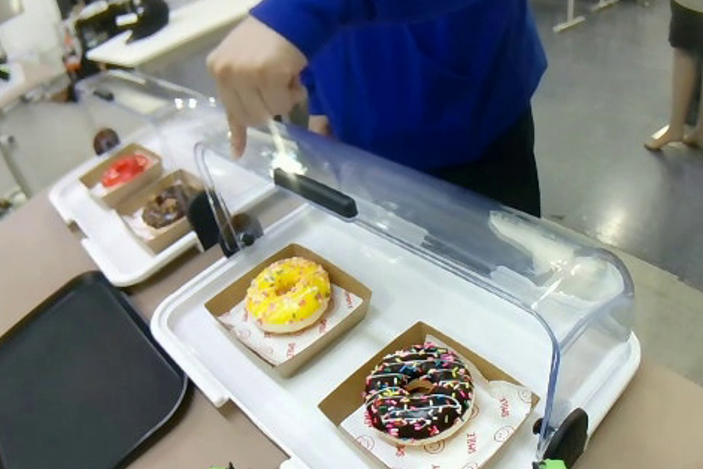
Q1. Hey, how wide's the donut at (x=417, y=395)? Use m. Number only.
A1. 0.090

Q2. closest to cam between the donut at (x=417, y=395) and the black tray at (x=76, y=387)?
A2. donut

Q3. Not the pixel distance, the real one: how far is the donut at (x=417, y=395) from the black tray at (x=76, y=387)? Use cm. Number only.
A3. 40.8

